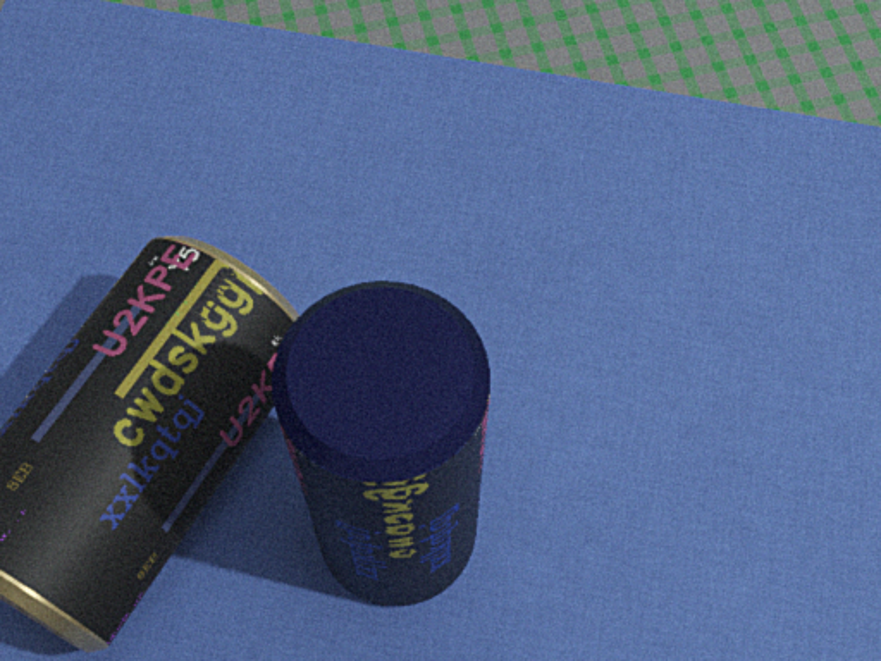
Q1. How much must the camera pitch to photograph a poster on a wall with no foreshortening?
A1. 64 degrees

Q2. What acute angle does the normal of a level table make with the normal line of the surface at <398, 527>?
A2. 90 degrees

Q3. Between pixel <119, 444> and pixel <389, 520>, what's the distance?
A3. 9.5 cm

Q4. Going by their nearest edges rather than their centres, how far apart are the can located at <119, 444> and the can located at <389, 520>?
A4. 2.6 cm

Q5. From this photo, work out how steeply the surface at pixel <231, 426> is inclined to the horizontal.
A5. 70 degrees

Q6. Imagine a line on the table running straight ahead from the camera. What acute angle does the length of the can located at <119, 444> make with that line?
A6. 30 degrees

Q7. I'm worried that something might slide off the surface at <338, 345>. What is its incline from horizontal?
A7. 0 degrees

